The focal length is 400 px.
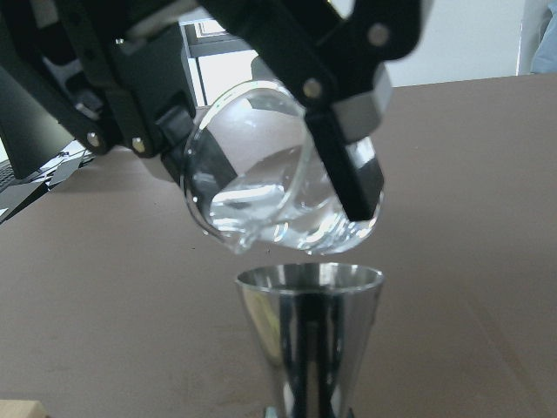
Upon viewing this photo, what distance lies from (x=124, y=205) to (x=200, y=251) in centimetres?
21.8

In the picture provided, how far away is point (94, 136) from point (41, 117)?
742 mm

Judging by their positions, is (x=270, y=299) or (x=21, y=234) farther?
(x=21, y=234)

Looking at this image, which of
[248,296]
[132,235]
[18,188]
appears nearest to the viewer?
[248,296]

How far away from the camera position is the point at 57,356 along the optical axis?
0.36m

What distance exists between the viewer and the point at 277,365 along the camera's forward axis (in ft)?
0.66

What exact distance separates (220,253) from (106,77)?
1.101 feet

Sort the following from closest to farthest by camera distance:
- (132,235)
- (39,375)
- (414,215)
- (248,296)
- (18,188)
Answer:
(248,296) < (39,375) < (414,215) < (132,235) < (18,188)

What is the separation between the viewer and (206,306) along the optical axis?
0.39 m

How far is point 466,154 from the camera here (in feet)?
2.09

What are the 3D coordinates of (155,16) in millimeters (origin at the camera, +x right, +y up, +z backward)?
(-40, 63, -131)

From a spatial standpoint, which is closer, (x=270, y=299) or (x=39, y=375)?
(x=270, y=299)

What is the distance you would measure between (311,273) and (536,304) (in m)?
0.21

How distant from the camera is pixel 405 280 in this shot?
0.39 m

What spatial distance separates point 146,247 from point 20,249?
188mm

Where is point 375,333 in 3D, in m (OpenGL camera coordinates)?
(0.080, -0.101, -0.334)

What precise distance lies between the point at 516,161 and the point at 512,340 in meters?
0.37

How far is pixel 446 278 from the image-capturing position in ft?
1.26

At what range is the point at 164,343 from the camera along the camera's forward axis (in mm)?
355

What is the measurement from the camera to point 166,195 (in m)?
0.65

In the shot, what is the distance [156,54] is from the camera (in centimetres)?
16.7

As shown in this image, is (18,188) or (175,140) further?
(18,188)

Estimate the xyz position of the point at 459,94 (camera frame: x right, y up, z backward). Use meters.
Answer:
(0.431, 0.279, -0.967)
